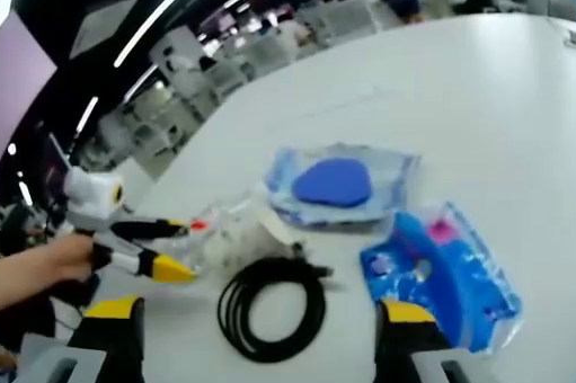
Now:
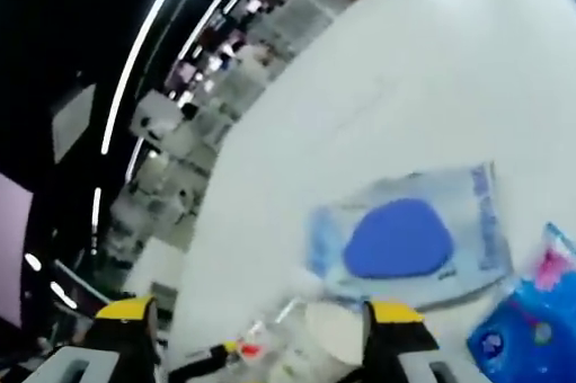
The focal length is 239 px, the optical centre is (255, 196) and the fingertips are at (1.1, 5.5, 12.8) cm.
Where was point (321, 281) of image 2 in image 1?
[271, 195]
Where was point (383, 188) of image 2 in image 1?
[338, 149]
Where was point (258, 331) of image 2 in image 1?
[212, 211]
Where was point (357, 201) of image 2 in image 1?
[318, 152]
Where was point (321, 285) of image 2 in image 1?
[270, 197]
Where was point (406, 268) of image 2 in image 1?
[333, 200]
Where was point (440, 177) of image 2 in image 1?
[380, 153]
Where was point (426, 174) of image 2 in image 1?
[372, 149]
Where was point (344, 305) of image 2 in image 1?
[279, 214]
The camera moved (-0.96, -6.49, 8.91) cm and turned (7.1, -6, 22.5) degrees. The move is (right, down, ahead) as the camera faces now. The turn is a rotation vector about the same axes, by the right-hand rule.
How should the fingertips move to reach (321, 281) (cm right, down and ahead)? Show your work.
Match in image 1: (271, 195)
Lens distortion: too large to triangulate
Depth by eye: about 24.6 cm
Right of the camera: about 7.3 cm
Down from the camera: about 9.4 cm
Offset = (right, down, depth) - fingertips = (7.3, 9.4, 24.6) - (1.1, 5.5, 12.8) = (6.2, 3.9, 11.8) cm
Between the fingers? no
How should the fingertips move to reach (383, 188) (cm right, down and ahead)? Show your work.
Match in image 1: (338, 149)
Lens distortion: too large to triangulate
Depth by eye: about 21.9 cm
Right of the camera: about 13.0 cm
Down from the camera: about -0.8 cm
Offset = (right, down, depth) - fingertips = (13.0, -0.8, 21.9) - (1.1, 5.5, 12.8) = (11.9, -6.3, 9.1) cm
Between the fingers? no
